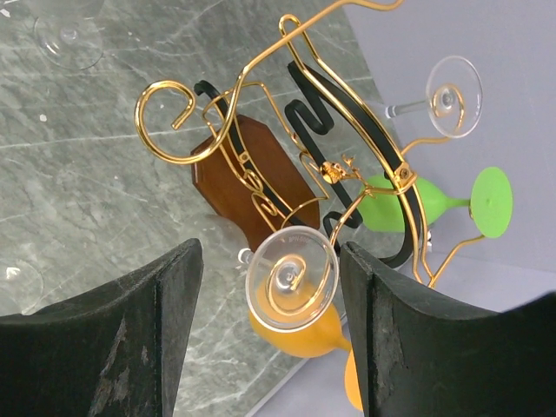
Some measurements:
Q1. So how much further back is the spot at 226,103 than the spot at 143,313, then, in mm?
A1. 305

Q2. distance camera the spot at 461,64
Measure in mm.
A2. 297

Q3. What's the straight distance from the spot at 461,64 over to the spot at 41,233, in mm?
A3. 466

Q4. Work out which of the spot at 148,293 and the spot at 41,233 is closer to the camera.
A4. spot at 148,293

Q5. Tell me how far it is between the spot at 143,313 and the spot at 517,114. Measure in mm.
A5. 537

